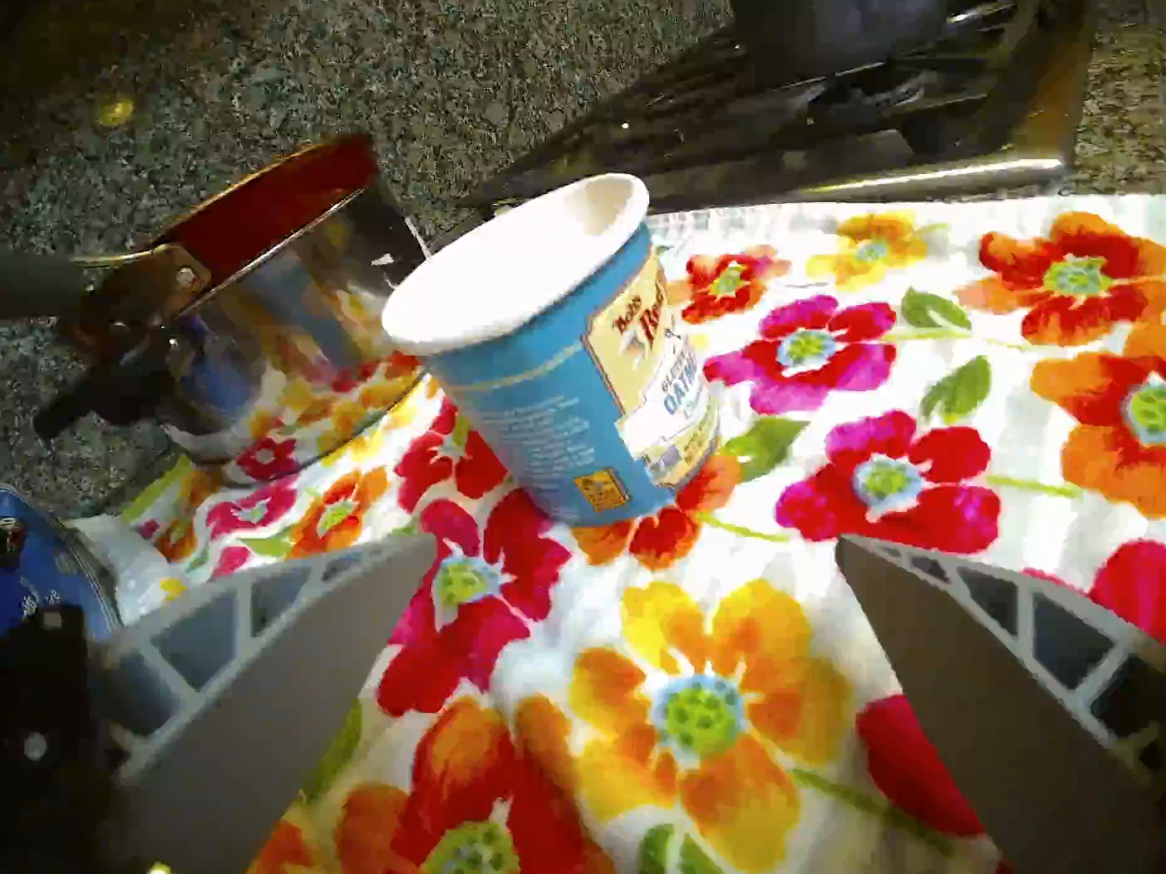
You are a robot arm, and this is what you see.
1. The upright cup length, in centimetres? Digits only.
11.3
2. would the upright cup be more than 5 centimetres across
Reply YES or NO.
YES
3. Please report the distance between the lens and the upright cup. Give it in centimetres. Digits only.
15.1
